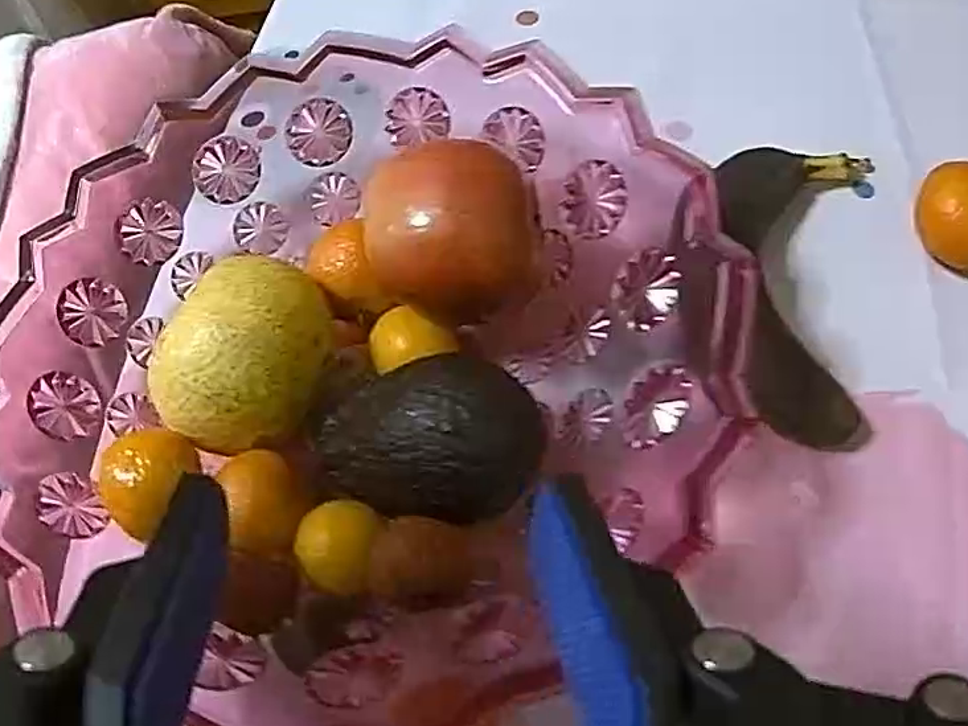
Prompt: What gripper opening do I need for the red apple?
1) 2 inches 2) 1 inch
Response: 1

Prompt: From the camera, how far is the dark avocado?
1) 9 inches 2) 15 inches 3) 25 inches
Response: 1

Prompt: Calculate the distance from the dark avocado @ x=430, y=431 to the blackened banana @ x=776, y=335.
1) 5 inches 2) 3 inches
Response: 1

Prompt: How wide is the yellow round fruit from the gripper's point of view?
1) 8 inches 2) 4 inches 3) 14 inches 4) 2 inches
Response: 4

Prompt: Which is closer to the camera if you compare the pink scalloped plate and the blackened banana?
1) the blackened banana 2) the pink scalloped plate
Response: 1

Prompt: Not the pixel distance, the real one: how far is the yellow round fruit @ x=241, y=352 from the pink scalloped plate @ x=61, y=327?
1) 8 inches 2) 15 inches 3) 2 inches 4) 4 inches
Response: 4

